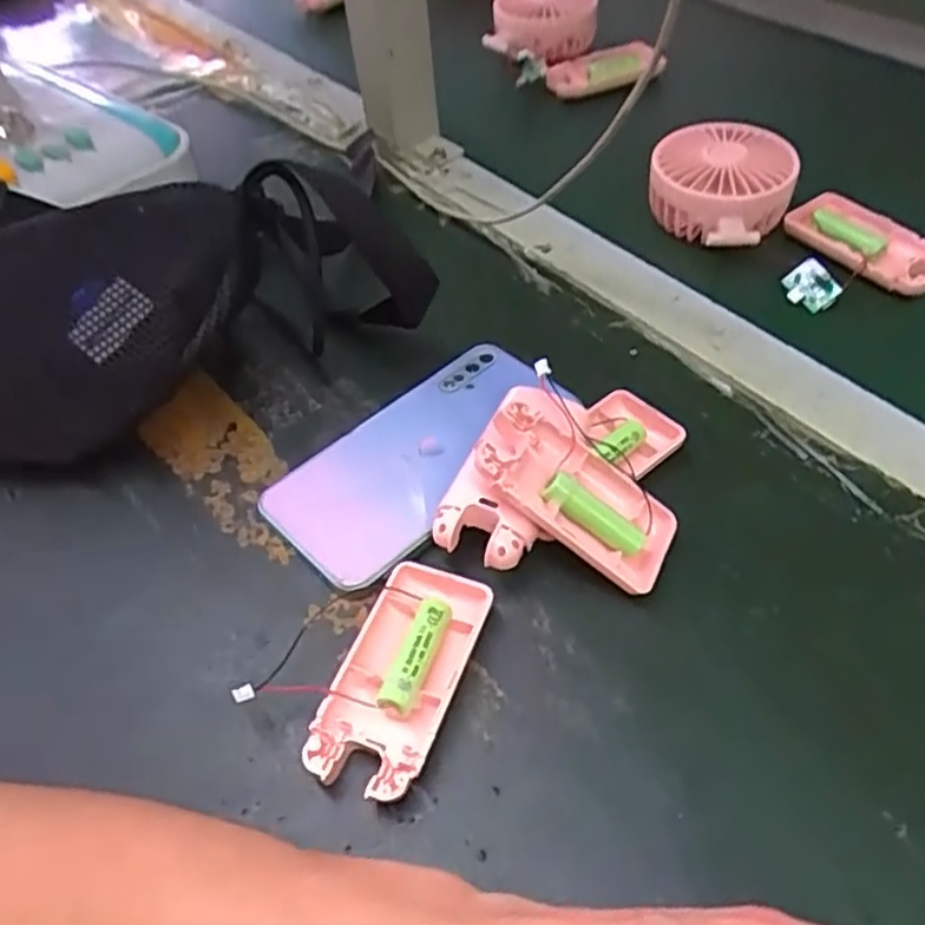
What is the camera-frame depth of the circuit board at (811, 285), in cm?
46.0
